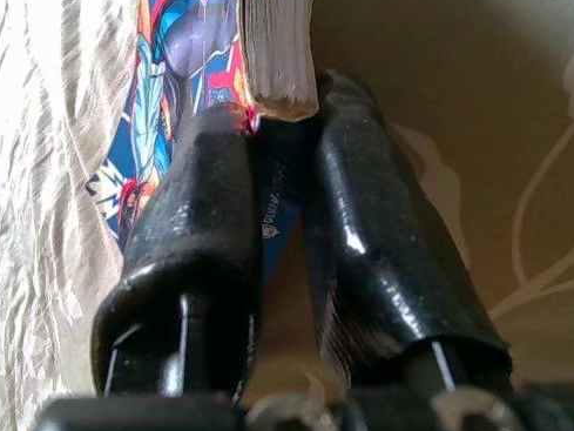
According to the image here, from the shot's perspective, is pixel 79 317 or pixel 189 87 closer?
pixel 189 87

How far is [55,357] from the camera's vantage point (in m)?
0.336

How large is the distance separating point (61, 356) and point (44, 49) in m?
0.217

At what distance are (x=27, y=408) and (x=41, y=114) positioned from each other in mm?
246

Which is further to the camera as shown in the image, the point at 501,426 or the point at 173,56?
the point at 173,56

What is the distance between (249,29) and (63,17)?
0.276m

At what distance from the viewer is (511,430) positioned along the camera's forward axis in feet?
0.192

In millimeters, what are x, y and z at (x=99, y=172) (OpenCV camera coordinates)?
(-113, -26, 275)

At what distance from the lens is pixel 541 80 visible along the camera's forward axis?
0.298ft

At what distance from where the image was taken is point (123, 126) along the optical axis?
0.805 feet

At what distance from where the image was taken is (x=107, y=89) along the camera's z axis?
25.3 cm

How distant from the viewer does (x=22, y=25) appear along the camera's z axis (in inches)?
13.94

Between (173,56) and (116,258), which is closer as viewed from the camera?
(173,56)

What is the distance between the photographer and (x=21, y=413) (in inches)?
15.83

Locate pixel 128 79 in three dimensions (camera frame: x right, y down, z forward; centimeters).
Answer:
(-8.2, -7.0, 23.4)

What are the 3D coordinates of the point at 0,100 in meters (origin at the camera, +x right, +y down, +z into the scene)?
(-0.259, -0.104, 0.405)

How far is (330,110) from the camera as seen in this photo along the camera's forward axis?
0.246ft

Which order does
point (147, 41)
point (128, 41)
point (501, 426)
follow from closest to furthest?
point (501, 426), point (147, 41), point (128, 41)

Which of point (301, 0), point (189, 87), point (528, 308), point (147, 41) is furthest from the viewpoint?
point (147, 41)

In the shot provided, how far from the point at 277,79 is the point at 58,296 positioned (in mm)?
306

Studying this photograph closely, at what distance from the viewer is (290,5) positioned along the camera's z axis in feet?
0.258

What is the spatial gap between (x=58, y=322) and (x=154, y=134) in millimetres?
197
